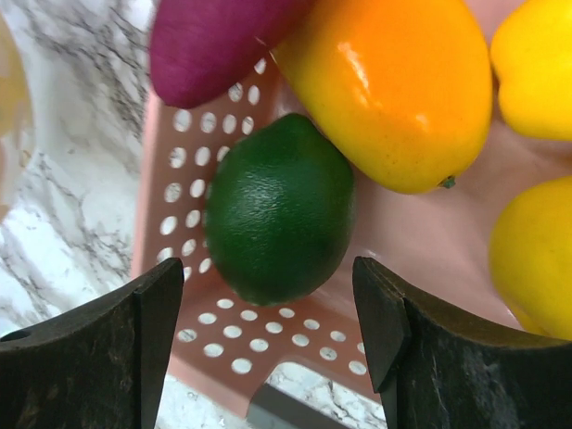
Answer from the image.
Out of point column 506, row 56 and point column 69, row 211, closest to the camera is point column 506, row 56.
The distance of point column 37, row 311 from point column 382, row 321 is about 35.1 cm.
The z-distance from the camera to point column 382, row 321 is 10.6 cm.
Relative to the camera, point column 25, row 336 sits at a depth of 7.2 cm.
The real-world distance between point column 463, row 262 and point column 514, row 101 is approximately 8.1 cm.
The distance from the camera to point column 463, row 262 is 17.3 cm.
